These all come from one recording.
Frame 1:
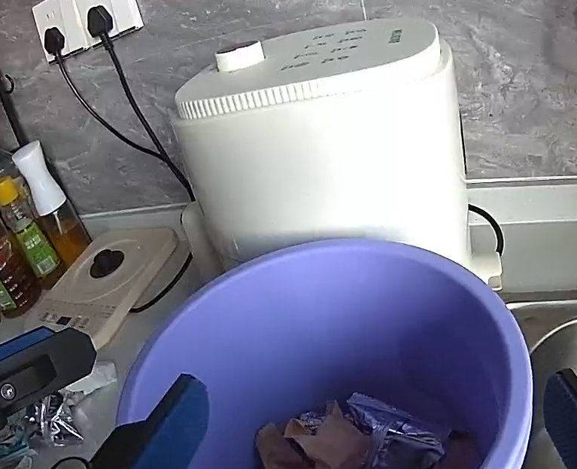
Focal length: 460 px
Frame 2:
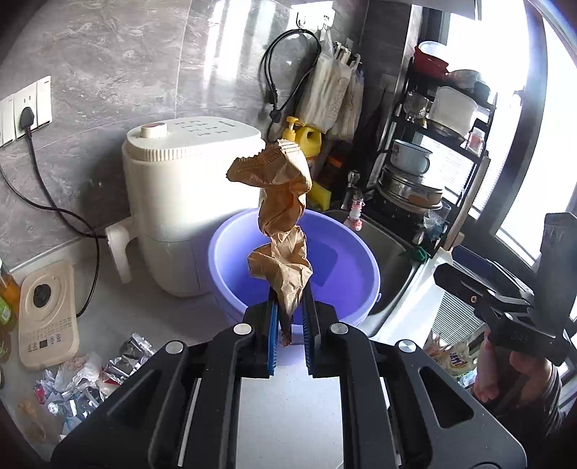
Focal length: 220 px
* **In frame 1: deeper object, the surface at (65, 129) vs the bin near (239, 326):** the surface at (65, 129)
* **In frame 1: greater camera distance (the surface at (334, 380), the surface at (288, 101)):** the surface at (334, 380)
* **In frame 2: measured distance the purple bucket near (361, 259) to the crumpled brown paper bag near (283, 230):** 0.18 m
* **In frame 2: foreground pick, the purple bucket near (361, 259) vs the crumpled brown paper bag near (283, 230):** the crumpled brown paper bag
